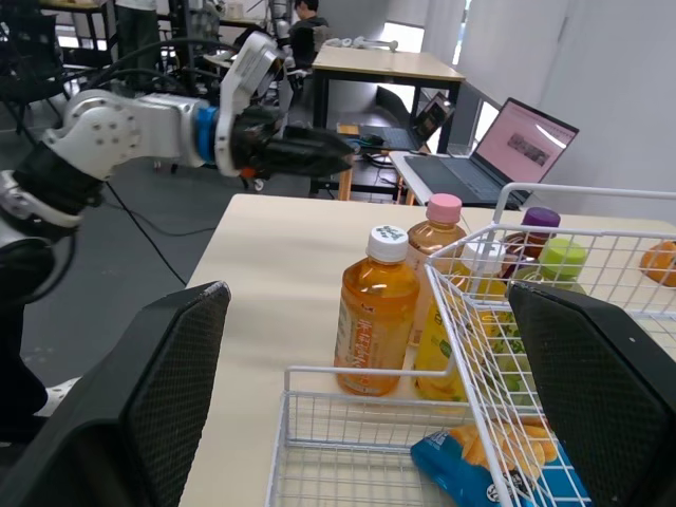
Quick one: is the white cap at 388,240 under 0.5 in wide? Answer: nope
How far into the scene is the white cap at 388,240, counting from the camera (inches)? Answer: 13.0 in, roughly.
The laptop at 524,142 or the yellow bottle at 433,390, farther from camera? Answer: The laptop, I'd say.
